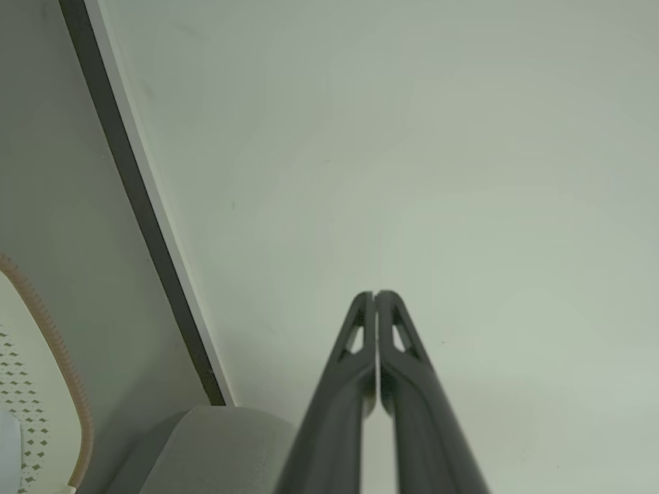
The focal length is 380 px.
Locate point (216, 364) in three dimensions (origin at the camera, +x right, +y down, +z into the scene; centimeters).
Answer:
(-27.6, 28.9, 94.3)

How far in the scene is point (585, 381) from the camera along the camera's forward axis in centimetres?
79.8

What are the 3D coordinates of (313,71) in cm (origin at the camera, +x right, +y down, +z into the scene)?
(-2.3, -27.1, 60.6)

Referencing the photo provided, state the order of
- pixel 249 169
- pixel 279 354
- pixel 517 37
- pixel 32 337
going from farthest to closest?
pixel 279 354 > pixel 249 169 > pixel 517 37 > pixel 32 337

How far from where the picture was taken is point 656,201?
598mm

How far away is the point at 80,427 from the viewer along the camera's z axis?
43.9 centimetres

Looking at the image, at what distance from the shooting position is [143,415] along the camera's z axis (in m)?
0.76

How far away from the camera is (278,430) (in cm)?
67.2

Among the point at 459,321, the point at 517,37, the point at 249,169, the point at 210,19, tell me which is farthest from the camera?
the point at 459,321

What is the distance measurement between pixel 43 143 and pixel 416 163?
0.56 metres

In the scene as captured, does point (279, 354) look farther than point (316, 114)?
Yes

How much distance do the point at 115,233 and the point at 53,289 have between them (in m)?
0.16

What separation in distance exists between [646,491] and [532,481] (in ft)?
1.10

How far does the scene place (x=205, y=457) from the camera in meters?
0.62

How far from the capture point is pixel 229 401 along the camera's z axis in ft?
3.28

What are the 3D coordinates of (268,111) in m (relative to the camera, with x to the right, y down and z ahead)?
(-0.096, -0.222, 0.646)

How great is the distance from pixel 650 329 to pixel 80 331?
1.08 meters

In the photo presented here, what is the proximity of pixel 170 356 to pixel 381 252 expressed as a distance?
528 millimetres

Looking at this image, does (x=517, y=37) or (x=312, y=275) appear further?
(x=312, y=275)

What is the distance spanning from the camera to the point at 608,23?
50.5 cm

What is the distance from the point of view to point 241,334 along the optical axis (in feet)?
2.92

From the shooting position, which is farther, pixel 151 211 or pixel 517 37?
pixel 151 211

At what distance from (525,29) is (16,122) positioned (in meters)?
0.71
